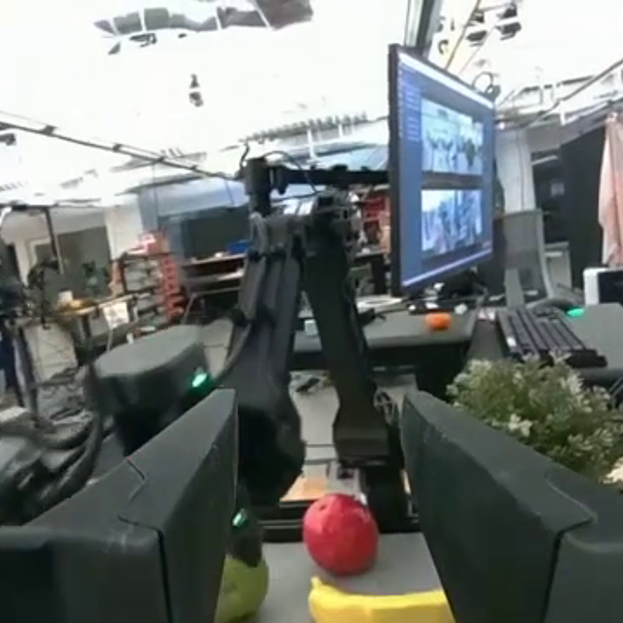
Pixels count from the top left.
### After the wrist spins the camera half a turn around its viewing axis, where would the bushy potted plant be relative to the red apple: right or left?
left

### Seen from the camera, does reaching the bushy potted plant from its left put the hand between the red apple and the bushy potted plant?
yes

